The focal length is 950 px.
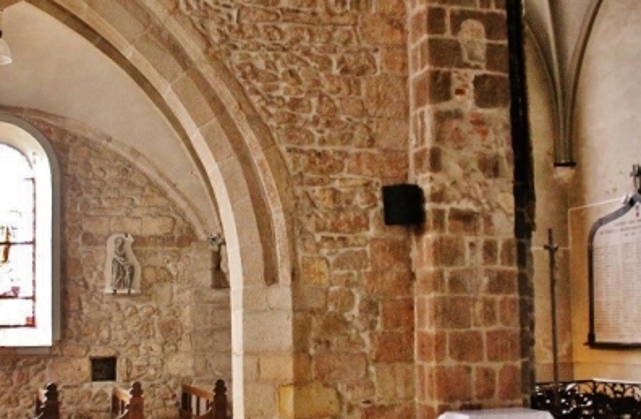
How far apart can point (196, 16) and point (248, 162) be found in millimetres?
960

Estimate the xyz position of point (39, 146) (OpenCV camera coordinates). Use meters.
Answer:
(-2.98, -0.66, 10.19)

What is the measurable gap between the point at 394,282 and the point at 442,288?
368 mm

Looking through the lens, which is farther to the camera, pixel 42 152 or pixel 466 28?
pixel 42 152

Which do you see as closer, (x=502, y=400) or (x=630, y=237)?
(x=502, y=400)

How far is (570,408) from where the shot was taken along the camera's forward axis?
7.87 metres

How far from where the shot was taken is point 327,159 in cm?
616

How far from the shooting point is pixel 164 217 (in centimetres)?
1047

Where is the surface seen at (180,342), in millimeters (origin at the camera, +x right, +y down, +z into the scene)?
(-1514, 1438, 10278)

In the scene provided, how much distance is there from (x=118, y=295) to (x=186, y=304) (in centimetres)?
73

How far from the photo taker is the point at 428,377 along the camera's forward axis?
19.6ft

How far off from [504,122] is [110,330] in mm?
5508

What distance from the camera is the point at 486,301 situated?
6.03 metres

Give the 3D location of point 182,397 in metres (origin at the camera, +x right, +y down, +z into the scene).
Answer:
(-1.45, 1.97, 9.94)

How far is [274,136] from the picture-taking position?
6082mm

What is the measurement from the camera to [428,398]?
5954 millimetres

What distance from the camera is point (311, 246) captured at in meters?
6.07

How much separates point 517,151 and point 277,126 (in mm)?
1627

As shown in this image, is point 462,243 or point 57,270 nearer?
point 462,243

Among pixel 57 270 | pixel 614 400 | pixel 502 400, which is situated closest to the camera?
pixel 502 400

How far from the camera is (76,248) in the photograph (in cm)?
1017

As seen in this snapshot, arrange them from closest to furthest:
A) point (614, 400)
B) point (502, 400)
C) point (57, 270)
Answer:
point (502, 400) → point (614, 400) → point (57, 270)

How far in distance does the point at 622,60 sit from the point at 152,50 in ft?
21.4
